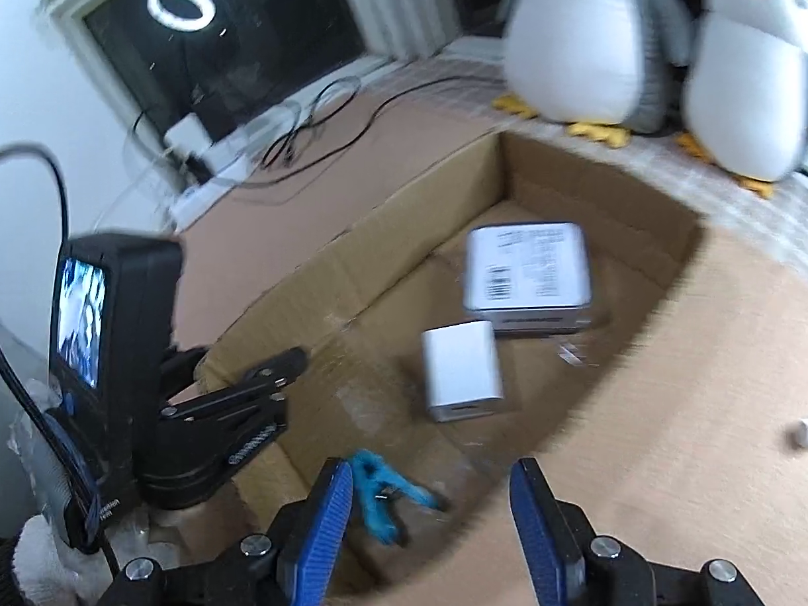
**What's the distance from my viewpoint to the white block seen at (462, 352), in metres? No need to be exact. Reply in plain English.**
The white block seen at (462, 352) is at a depth of 0.22 metres.

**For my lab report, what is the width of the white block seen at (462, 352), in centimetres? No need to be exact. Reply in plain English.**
A grasp on the white block seen at (462, 352) requires a jaw opening of about 4 centimetres.

